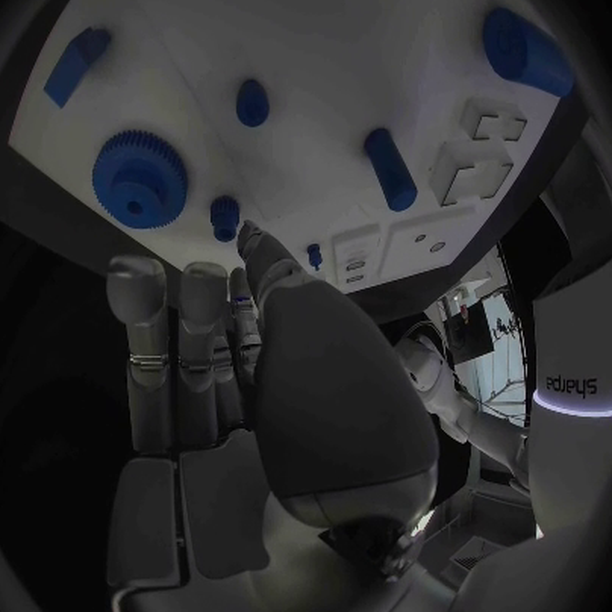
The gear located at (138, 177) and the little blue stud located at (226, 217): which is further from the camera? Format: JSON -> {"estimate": "little blue stud"}
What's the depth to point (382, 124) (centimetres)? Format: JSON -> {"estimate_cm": 9}
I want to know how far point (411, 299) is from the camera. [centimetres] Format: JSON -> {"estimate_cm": 50}
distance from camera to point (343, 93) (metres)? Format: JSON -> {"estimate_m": 0.07}
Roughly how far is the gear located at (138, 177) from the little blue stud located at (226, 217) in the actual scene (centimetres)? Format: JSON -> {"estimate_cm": 6}
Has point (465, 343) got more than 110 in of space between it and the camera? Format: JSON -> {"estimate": false}
